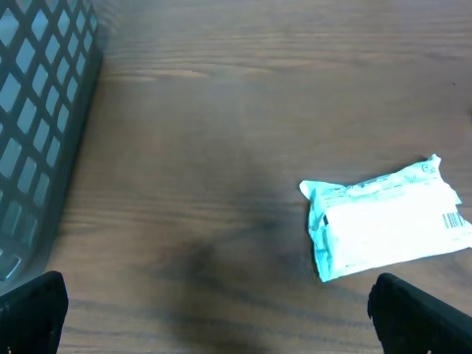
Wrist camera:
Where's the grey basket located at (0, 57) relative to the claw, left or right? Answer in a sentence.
With the gripper as reference, the grey basket located at (0, 57) sits to the left.
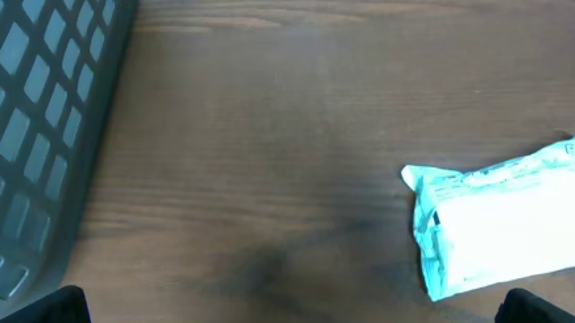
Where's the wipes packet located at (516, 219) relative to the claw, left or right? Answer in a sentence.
With the gripper as reference, the wipes packet located at (516, 219) sits to the right.
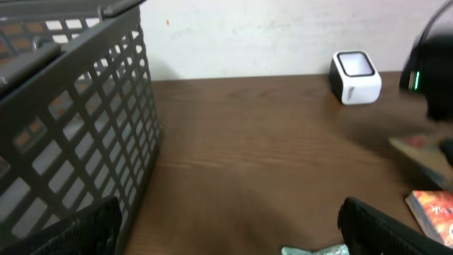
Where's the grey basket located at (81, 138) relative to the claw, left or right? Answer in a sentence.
With the gripper as reference, the grey basket located at (81, 138) sits to the left.
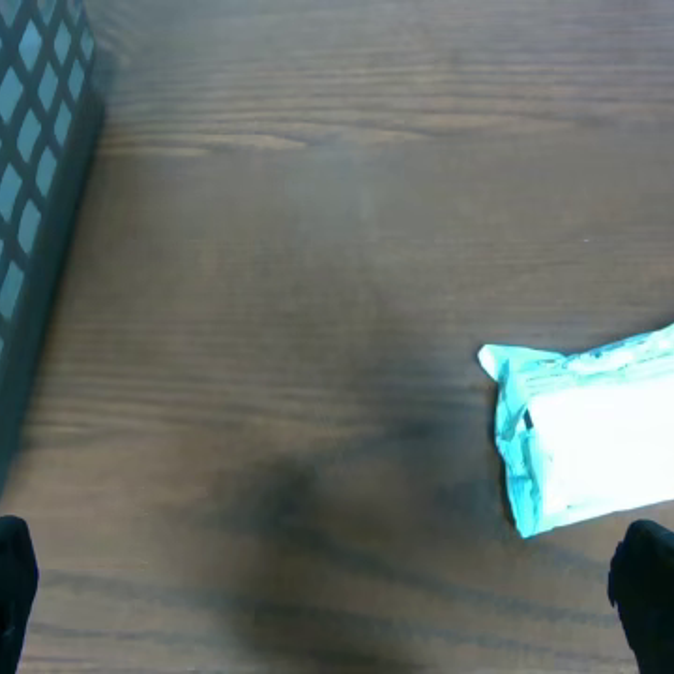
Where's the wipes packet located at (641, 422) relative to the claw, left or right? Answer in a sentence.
With the gripper as reference, the wipes packet located at (641, 422) sits to the right.
